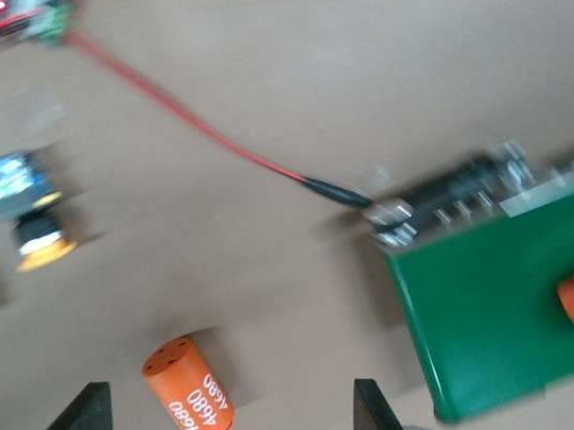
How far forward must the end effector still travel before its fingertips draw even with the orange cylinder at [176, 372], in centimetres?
14.4
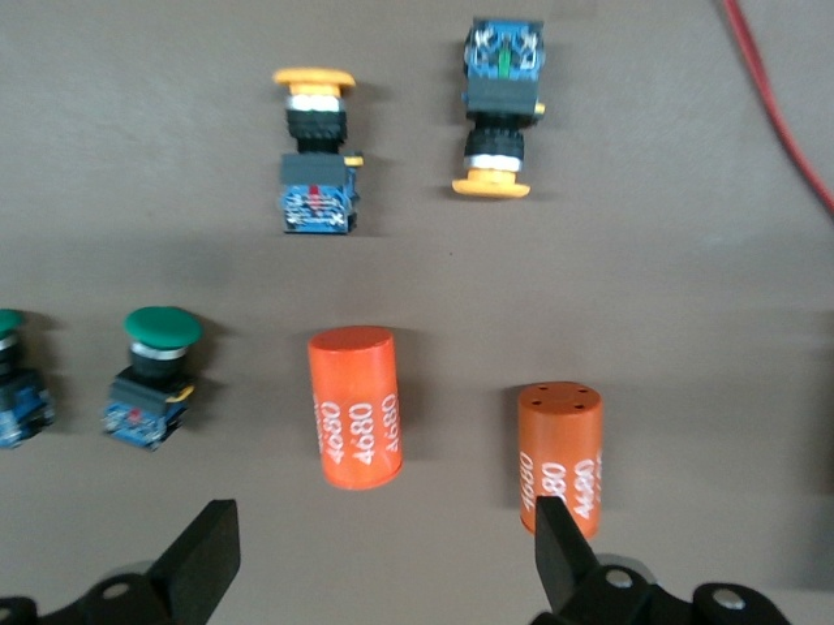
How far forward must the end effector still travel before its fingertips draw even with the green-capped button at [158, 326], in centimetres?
11.5
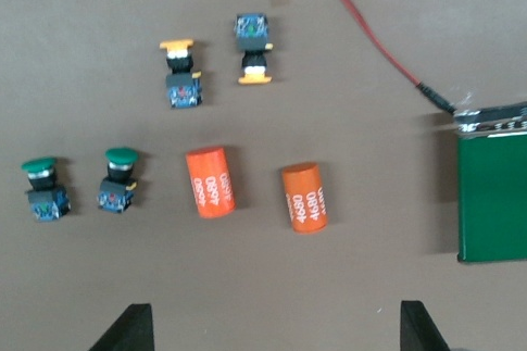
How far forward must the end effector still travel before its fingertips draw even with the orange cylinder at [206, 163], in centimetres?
33.7
